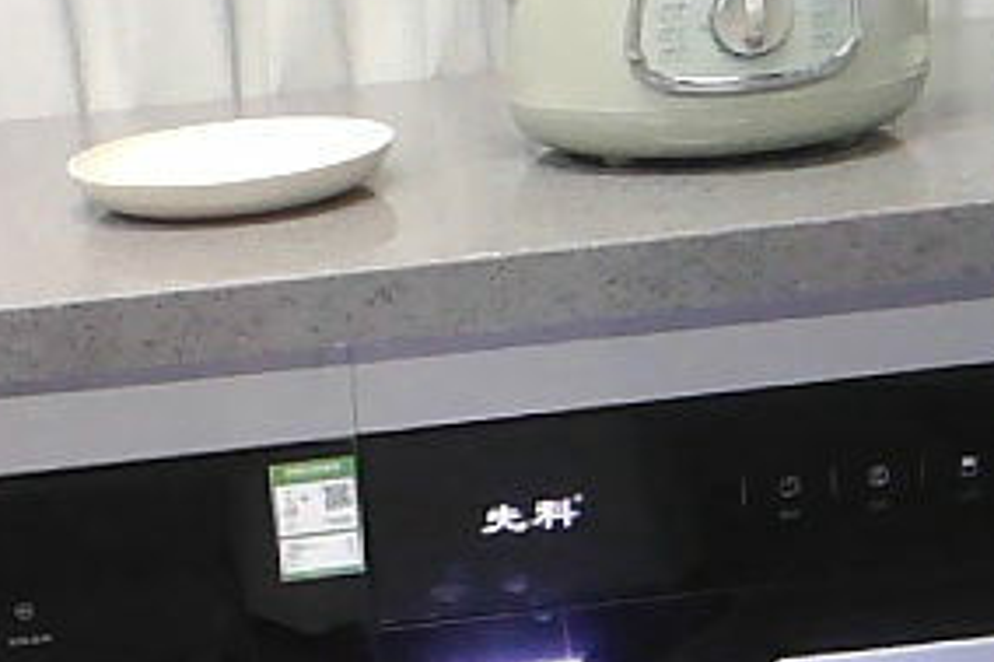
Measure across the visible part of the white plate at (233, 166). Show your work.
Actual size ~ 17.2 cm
Edges: (83, 183), (386, 150)
Apparent size = sqrt((386 - 83)**2 + (183 - 150)**2) = 305 px
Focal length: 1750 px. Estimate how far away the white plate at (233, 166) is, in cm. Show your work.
Depth = focal length * actual size / apparent size = 1750 * 17.2 / 305 = 98.7 cm
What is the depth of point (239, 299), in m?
0.846
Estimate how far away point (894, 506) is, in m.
0.914
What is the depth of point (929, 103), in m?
1.102
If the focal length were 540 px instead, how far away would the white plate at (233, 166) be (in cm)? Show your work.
Depth = focal length * actual size / apparent size = 540 * 17.2 / 305 = 30.5 cm
